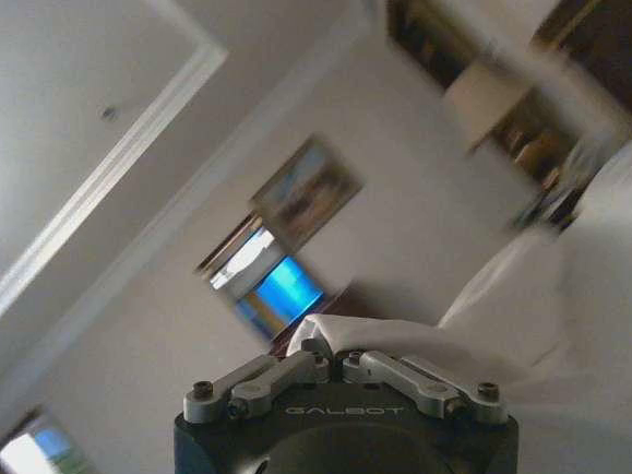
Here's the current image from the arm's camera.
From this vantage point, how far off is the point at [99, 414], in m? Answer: 3.169
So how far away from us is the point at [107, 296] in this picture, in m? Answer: 3.310
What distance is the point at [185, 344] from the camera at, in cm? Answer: 316.4
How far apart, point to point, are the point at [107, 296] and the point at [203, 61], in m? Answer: 1.989
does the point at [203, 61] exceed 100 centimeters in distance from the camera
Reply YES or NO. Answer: YES.
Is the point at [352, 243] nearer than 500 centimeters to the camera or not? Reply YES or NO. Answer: YES.
